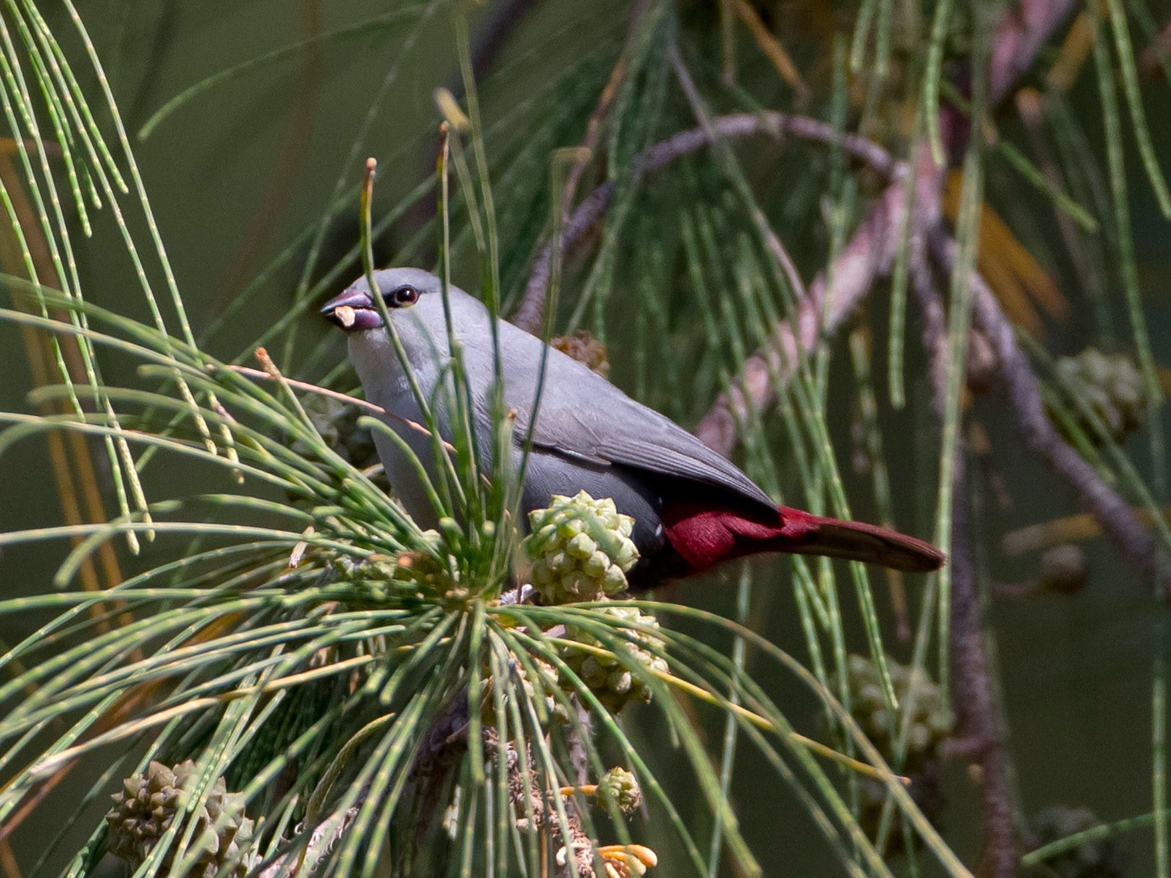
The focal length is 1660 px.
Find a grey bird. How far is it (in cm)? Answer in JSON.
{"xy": [585, 441], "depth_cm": 28.6}
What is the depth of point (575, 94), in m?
0.321
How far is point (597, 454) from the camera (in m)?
0.288
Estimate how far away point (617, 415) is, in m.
0.288
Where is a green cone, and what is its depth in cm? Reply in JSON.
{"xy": [579, 549], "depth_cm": 21.3}
